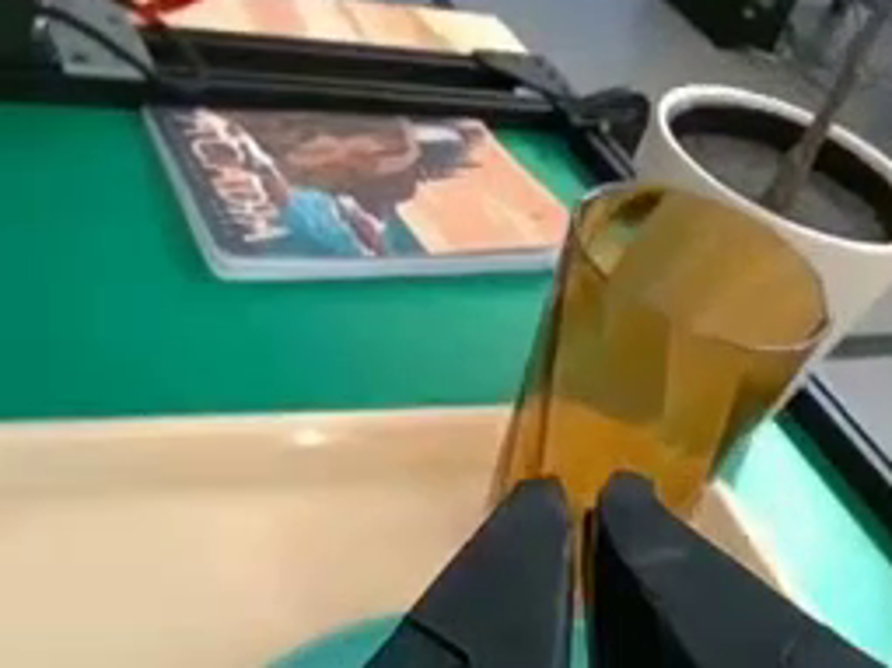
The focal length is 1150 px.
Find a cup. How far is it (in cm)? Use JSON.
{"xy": [680, 337], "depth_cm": 33.4}
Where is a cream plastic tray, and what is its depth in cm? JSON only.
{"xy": [64, 575], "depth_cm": 38.1}
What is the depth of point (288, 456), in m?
0.44
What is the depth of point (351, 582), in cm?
41.5
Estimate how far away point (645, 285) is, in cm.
39.4
